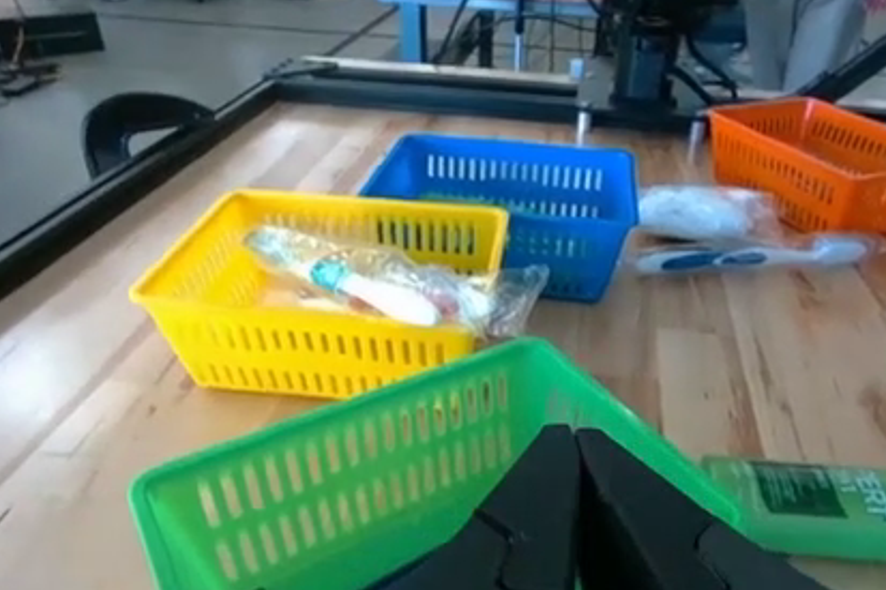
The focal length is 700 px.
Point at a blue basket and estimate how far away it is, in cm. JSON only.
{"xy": [565, 185], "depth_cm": 46.1}
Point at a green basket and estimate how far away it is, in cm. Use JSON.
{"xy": [299, 509], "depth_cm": 24.0}
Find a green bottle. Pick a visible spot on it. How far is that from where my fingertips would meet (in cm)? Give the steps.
Where the fingertips would meet: pixel (575, 473), depth ≈ 11.0 cm
Green bottle: pixel (842, 513), depth ≈ 25.3 cm
Ahead = object depth − fingertip depth = 25.3 − 11.0 = 14.3 cm
Right of the fingertips ≈ 11.1 cm
Down from the fingertips ≈ 4.0 cm
Total distance = √(ahead² + right² + down²) = √(14.3² + 11.1² + 4.0²) = 18.5 cm
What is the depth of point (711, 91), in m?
0.68
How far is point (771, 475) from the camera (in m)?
0.26
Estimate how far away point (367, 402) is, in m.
0.24
